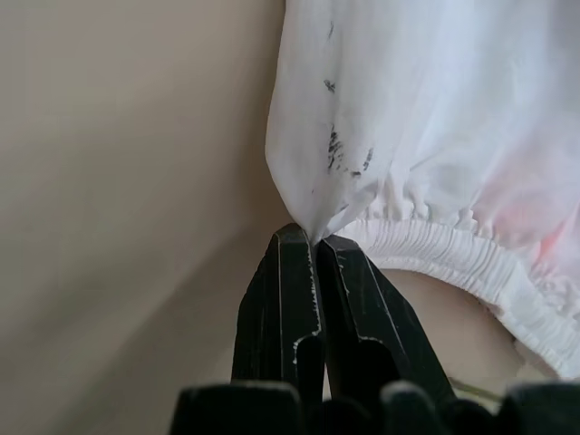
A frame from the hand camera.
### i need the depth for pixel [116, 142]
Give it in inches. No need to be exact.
4 in

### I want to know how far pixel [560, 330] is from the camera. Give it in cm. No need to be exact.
16 cm

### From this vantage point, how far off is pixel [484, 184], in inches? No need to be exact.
5 in

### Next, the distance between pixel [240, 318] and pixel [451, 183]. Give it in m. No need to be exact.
0.09 m

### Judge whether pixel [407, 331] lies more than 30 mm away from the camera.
Yes

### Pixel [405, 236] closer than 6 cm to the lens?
No

